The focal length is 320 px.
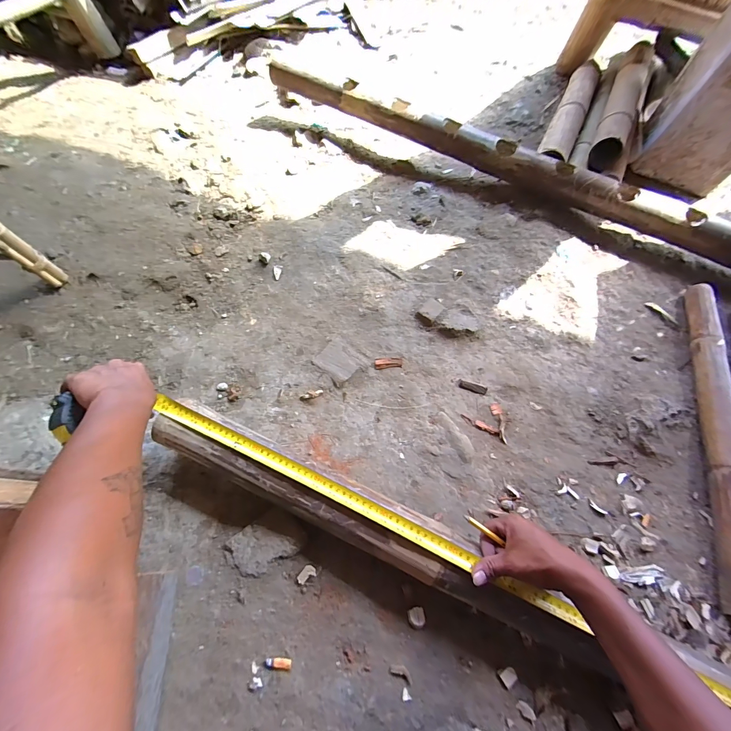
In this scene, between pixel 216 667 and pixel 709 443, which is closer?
pixel 216 667

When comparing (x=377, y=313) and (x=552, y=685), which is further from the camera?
(x=377, y=313)

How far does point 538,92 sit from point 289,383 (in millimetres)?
1332

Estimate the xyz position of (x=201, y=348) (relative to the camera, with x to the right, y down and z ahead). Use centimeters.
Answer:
(-32.8, -3.4, 64.6)

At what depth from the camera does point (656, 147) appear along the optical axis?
3.014 feet

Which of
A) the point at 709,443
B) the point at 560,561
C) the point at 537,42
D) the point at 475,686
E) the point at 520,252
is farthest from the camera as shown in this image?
the point at 537,42

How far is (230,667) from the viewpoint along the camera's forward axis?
0.430 m

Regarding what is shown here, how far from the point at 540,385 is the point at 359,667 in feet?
1.803

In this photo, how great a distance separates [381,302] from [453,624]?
56.0 cm

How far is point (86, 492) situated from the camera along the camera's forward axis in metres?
0.224

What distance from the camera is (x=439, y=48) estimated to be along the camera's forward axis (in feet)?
4.314

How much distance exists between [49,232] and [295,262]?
22.21 inches

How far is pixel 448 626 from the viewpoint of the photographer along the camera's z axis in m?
0.456

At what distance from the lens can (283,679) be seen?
42.5 centimetres

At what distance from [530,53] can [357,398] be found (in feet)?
5.292

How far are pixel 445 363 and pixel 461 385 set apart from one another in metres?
0.057

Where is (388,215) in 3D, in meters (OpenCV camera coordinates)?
(0.060, -0.384, 0.829)

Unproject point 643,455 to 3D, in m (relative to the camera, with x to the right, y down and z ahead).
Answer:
(0.495, 0.160, 0.576)

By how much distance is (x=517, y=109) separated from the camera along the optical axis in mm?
1065

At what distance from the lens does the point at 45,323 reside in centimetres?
64.6

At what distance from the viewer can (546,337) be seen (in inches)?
27.05

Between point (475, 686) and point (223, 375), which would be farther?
point (223, 375)

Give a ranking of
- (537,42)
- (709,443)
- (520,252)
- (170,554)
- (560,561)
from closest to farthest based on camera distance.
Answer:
(560,561), (170,554), (709,443), (520,252), (537,42)
